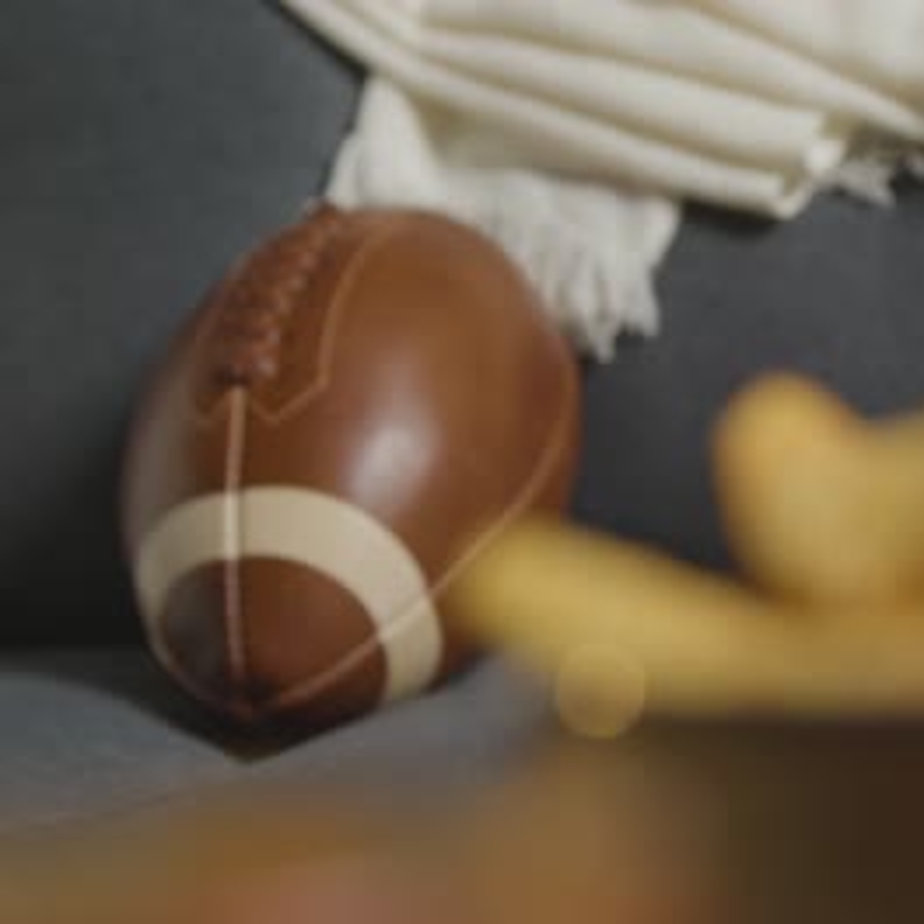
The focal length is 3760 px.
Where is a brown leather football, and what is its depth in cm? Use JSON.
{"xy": [341, 463], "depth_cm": 134.6}
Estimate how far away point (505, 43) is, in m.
1.541
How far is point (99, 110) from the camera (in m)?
1.564
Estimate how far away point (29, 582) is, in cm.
157.3
